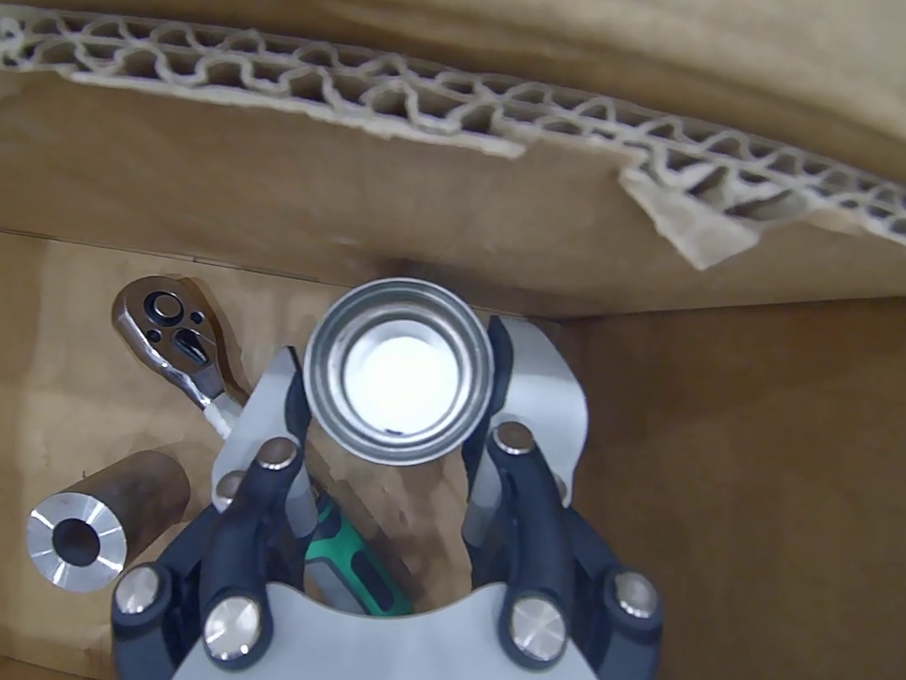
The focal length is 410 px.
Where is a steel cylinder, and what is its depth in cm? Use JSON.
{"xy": [79, 538], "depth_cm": 14.6}
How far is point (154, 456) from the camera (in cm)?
18.5
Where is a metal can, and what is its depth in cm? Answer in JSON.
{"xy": [397, 382], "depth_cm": 9.2}
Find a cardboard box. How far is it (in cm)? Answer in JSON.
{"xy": [723, 520], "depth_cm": 9.3}
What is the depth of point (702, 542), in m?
0.098
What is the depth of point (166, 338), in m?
0.162
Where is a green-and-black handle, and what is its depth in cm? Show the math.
Location: (352, 560)
Edge pixels: (320, 588), (371, 549)
Apparent size = √((371 - 320)² + (588 - 549)²) = 64 px
Physical size ≈ 2.5 cm
Depth = focal length × physical size / apparent size = 410 × 2.5 / 64 = 16.0 cm
